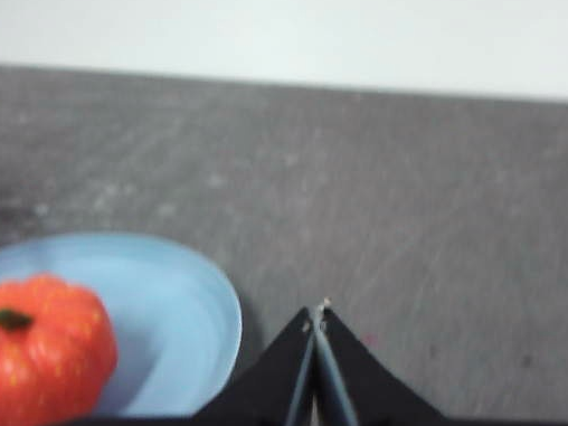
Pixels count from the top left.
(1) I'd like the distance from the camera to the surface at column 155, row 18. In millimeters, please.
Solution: Close to 767 millimeters.
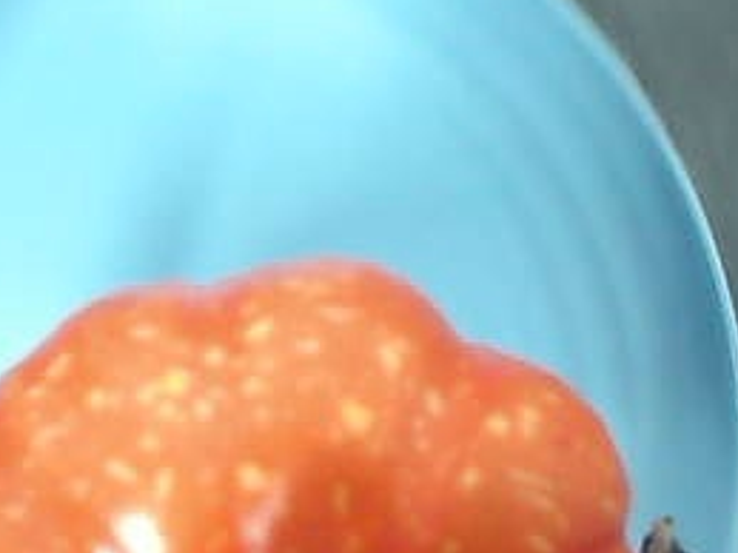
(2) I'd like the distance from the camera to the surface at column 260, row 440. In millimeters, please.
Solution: Close to 98 millimeters.
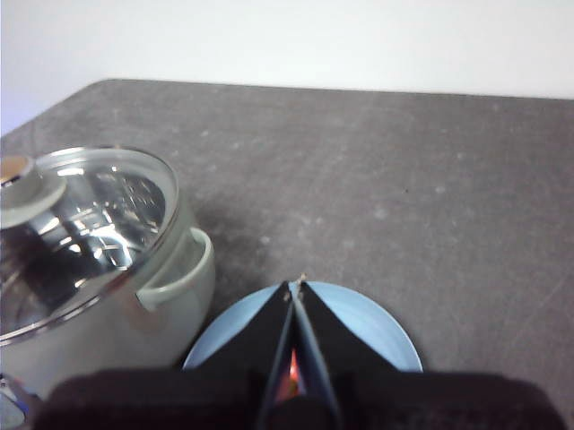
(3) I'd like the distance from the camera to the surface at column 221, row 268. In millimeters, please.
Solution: Close to 465 millimeters.
